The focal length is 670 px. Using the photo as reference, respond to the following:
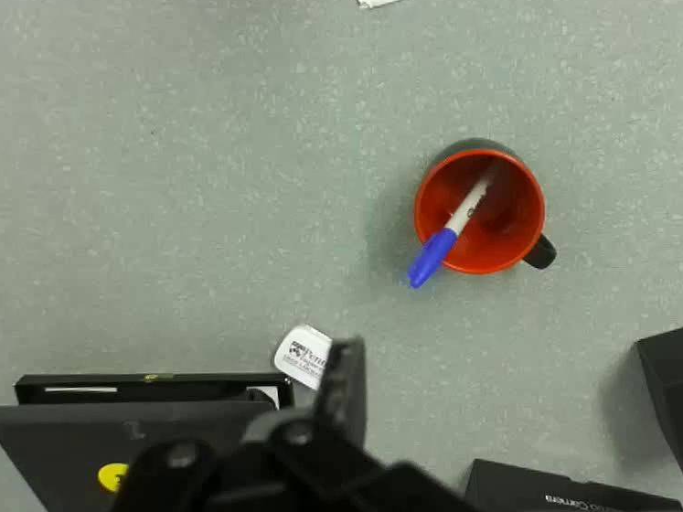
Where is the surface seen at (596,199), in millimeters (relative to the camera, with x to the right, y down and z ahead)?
(204, -45, 522)

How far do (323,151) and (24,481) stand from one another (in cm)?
47.7

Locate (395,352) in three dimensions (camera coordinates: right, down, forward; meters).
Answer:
(0.049, 0.087, 0.599)

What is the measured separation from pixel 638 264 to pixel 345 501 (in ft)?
1.671

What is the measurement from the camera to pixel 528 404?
60.1 centimetres

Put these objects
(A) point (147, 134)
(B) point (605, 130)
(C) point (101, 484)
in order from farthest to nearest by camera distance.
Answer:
(C) point (101, 484) > (A) point (147, 134) > (B) point (605, 130)

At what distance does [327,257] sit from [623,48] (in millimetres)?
282

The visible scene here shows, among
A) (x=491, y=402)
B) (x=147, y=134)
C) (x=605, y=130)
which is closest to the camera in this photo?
(x=605, y=130)

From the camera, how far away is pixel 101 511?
694mm

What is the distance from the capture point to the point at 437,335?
58.7 centimetres

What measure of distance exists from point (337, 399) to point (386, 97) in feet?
1.369

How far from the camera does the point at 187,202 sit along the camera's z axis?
574 mm

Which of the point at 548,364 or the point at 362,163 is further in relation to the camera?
the point at 548,364

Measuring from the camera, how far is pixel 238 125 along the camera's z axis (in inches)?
21.45

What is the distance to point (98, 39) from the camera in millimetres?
538

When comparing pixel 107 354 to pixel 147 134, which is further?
pixel 107 354

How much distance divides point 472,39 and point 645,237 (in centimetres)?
21.1

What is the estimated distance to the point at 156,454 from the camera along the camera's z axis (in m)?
0.109

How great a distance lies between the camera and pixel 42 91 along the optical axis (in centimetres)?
56.0

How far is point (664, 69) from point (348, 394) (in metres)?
0.452

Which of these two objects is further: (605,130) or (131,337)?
(131,337)

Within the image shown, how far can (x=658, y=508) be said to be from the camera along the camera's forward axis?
604 millimetres

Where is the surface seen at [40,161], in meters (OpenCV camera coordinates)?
(-0.244, -0.077, 0.581)
